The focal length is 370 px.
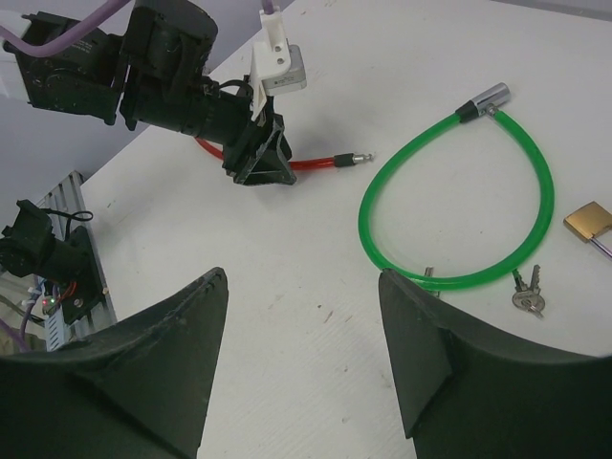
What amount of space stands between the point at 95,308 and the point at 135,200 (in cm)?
19.8

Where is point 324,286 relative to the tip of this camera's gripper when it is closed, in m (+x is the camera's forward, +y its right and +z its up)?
(0.257, 0.020, -0.041)

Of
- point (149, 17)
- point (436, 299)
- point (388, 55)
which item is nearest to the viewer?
point (436, 299)

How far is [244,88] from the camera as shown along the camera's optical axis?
0.408 m

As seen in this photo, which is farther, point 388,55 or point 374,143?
point 388,55

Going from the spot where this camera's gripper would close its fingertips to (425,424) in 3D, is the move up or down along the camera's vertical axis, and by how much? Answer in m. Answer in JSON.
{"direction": "down", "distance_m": 0.031}

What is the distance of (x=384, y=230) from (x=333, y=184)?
10.4 cm

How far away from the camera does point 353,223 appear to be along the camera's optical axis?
432 millimetres

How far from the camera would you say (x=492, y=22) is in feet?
1.658

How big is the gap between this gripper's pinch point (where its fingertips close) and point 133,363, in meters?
0.087

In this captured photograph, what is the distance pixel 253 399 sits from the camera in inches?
14.71

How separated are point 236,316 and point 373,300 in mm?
163

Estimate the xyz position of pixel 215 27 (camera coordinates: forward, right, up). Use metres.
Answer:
(0.330, -0.082, 0.183)

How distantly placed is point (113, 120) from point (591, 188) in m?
0.452

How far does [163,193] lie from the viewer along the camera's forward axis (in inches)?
24.57

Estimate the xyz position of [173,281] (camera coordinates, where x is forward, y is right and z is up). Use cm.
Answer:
(50.9, -18.3, -6.8)

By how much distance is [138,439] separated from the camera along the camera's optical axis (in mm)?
74

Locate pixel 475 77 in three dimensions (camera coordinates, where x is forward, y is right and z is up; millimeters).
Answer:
(467, 213, 195)

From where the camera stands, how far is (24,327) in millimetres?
593

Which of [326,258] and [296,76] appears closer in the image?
[296,76]

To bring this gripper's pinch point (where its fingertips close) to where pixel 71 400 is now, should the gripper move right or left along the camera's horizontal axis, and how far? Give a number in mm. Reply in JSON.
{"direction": "left", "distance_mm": 33}

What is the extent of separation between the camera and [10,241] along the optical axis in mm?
498

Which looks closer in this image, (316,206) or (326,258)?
(326,258)

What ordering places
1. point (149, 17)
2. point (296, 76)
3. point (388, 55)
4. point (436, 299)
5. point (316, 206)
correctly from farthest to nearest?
point (388, 55) → point (316, 206) → point (296, 76) → point (149, 17) → point (436, 299)

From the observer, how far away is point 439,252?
1.215 feet

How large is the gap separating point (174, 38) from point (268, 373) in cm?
32.4

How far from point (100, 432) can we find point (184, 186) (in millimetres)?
582
